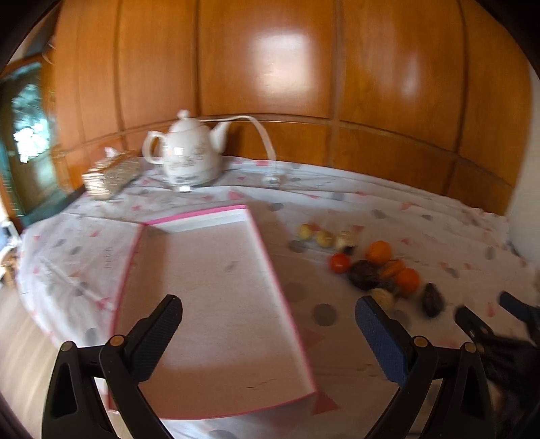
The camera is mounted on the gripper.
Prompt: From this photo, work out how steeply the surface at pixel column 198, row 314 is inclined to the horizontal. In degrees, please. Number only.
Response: 1

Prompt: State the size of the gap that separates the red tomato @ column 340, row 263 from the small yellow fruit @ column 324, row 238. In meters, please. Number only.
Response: 0.033

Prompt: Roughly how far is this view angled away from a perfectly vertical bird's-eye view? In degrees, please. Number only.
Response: 56

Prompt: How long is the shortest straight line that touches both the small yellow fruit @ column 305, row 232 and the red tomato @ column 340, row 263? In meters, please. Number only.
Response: 0.055

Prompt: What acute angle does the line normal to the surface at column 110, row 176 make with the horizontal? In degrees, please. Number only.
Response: 2

